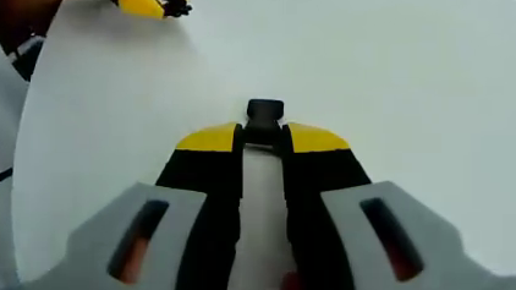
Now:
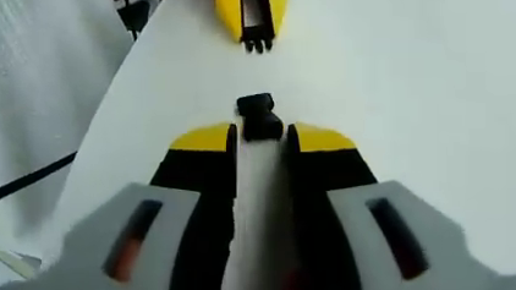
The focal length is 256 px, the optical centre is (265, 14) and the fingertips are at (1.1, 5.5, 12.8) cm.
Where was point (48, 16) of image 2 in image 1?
out of view
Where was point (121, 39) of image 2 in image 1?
[20, 88]
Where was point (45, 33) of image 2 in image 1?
out of view
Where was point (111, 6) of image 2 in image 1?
[5, 61]
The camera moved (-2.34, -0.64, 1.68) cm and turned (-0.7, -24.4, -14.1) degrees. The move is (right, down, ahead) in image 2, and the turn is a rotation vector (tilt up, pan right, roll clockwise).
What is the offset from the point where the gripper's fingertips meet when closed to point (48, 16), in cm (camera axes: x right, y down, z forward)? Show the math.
In image 1: out of view, so can't triangulate
Estimated depth ≈ 14.3 cm
Right of the camera ≈ -16.5 cm
Down from the camera ≈ 0.1 cm
From the fingertips = (right, down, depth) - fingertips = (-16.5, 0.1, 14.3) - (1.1, 5.5, 12.8) = (-17.6, -5.4, 1.5) cm
Between the fingers? no
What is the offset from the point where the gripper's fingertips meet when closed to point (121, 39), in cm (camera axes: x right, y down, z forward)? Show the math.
In image 1: (20, 88)
Lens distortion: too large to triangulate
Estimated depth ≈ 25.2 cm
Right of the camera ≈ -16.0 cm
Down from the camera ≈ 2.8 cm
From the fingertips = (right, down, depth) - fingertips = (-16.0, 2.8, 25.2) - (1.1, 5.5, 12.8) = (-17.1, -2.7, 12.4) cm
Between the fingers? no
